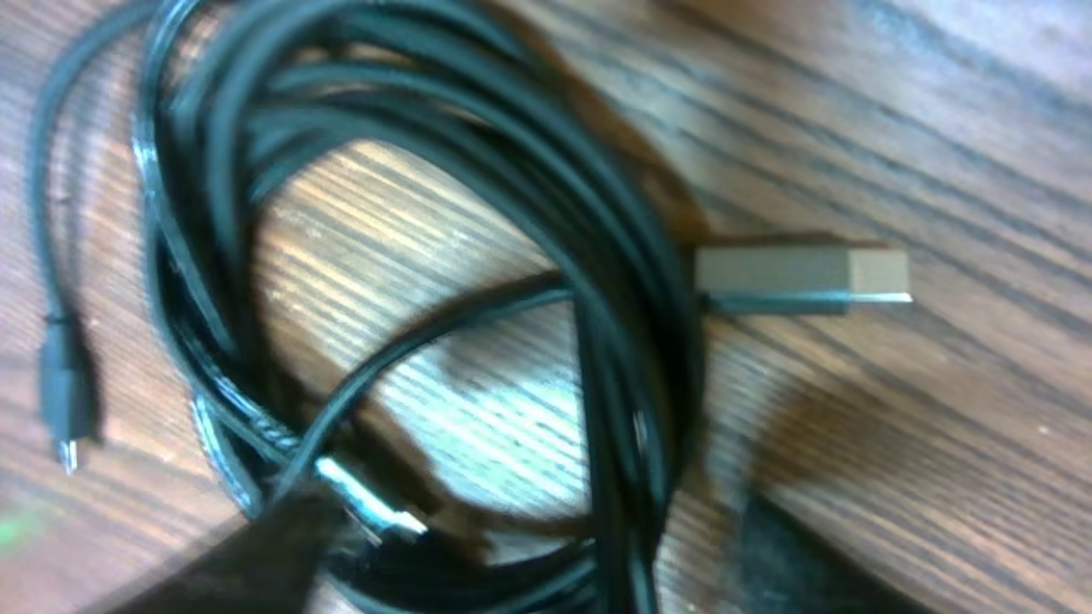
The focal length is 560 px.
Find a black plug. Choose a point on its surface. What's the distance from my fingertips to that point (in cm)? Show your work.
Where the fingertips would meet: pixel (539, 508), depth: about 9.5 cm
Black plug: pixel (65, 377), depth: about 14.5 cm
Ahead = object depth - fingertip depth = 14.5 - 9.5 = 5.0 cm
Right of the fingertips: about -12.5 cm
Down from the fingertips: about -1.6 cm
Distance = sqrt(ahead^2 + right^2 + down^2) = sqrt(5.0^2 + (-12.5)^2 + (-1.6)^2) = 13.6 cm
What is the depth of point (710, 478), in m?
0.104
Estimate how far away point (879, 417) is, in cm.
9.0
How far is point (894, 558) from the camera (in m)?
0.099
